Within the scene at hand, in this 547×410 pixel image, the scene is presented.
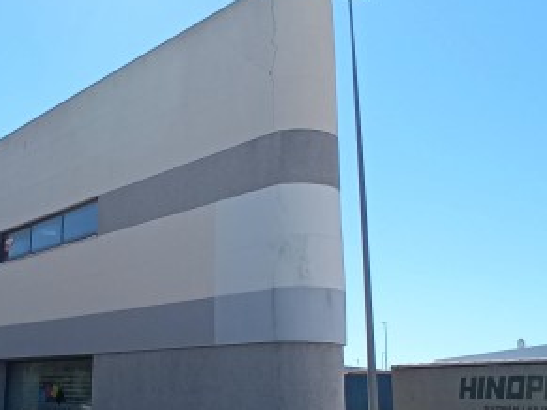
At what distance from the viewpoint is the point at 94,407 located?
16.9 meters

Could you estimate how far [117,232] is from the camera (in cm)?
1770

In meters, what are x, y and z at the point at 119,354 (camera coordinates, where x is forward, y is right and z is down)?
(16.75, -3.38, 3.30)

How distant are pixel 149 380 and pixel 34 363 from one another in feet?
17.8

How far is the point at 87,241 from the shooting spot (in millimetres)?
18350

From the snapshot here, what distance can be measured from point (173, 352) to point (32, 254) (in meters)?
6.55

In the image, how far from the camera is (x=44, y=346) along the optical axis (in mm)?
18653

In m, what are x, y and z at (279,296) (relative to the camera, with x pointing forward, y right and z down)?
(14.33, 0.04, 1.65)

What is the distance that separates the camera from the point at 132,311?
16701 millimetres

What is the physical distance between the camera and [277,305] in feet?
46.9

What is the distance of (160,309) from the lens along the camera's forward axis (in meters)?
16.1

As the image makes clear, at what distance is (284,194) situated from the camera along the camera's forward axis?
1478 cm

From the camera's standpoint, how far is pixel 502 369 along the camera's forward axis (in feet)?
94.6

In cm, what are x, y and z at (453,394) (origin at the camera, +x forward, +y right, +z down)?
(3046, 632, 698)
